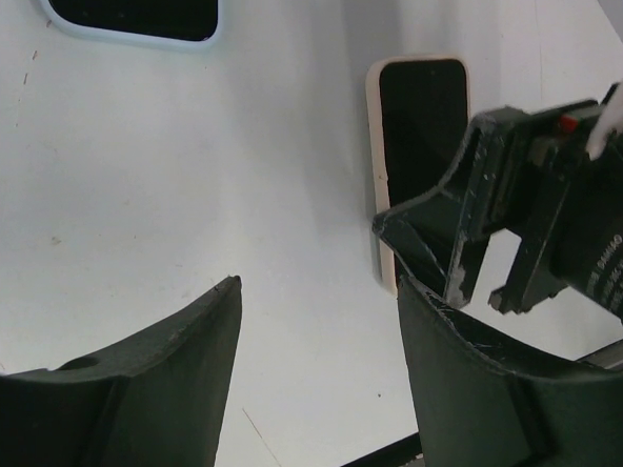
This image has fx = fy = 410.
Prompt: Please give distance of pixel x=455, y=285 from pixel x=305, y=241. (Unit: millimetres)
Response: 94

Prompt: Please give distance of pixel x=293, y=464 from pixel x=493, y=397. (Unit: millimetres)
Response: 248

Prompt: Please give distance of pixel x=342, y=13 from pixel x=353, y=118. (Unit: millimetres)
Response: 58

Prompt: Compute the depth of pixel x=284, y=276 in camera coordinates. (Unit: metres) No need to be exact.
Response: 0.25

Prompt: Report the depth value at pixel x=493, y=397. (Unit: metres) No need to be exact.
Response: 0.07

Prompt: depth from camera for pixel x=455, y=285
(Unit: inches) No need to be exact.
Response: 7

